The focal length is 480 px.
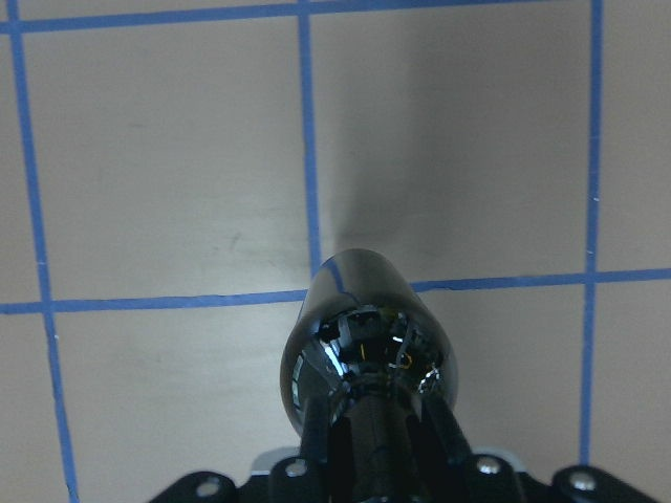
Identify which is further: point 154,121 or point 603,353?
point 603,353

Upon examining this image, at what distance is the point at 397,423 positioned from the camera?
5.46 inches

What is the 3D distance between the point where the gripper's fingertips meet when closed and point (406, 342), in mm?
34

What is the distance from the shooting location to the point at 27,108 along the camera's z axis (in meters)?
0.409

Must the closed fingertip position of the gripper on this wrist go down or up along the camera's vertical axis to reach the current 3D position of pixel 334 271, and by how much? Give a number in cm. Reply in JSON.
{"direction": "up", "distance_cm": 4.6}

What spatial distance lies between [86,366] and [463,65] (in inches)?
16.71

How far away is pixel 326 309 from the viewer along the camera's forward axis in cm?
19.5

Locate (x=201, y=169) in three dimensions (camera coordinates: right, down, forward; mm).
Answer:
(-119, -70, 416)

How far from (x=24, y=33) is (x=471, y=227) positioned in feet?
1.346

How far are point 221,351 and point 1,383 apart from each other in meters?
0.206

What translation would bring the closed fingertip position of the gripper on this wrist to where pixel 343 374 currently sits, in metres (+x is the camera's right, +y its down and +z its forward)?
(-0.011, -0.014, 0.013)

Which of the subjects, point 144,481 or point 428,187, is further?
point 144,481

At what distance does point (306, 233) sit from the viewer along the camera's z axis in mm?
423

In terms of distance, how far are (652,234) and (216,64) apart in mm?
403

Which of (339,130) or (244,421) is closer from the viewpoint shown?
(339,130)

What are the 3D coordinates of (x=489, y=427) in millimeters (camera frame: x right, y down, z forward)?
(138, 164, 449)

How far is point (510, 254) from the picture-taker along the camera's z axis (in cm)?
42.6

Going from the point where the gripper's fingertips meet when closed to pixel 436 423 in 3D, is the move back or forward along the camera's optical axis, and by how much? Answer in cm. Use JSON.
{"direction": "back", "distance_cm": 2.2}

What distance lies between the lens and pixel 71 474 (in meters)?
0.455

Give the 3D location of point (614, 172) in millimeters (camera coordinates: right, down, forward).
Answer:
(236, -67, 416)

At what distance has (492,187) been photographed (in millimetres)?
418

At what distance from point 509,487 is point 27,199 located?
1.476ft

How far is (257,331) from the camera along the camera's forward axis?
17.14 inches

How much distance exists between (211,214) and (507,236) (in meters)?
0.259

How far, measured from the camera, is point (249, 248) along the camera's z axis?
0.425 meters
